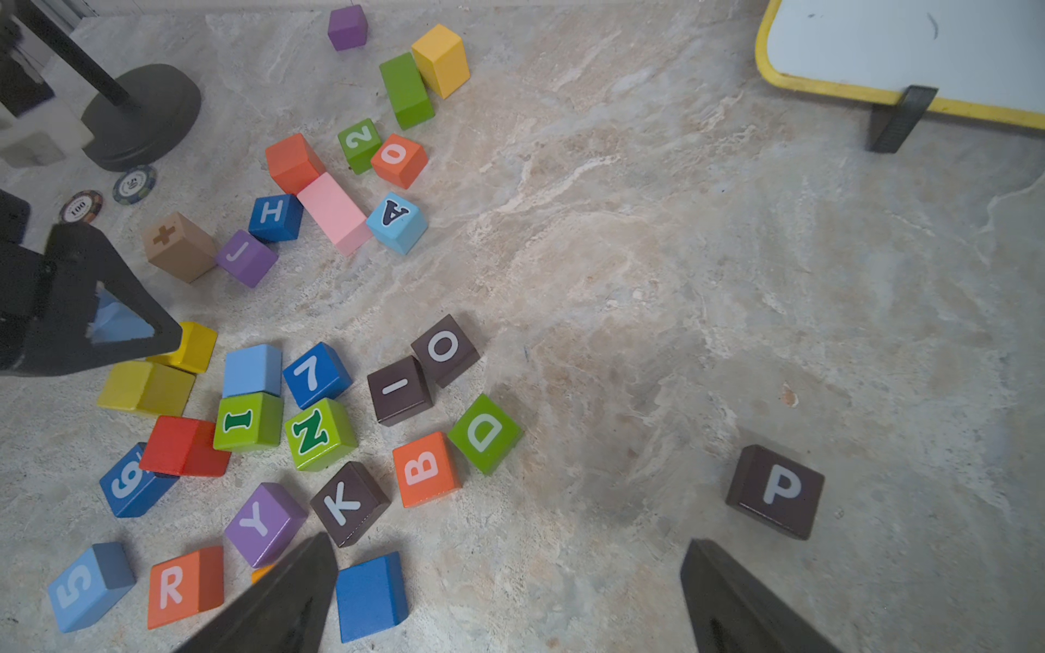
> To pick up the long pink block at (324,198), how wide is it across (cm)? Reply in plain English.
It measures about 2.9 centimetres.
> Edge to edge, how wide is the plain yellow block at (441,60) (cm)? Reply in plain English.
4.0 centimetres or so.
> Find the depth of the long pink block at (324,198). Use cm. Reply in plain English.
27.6 centimetres, roughly.
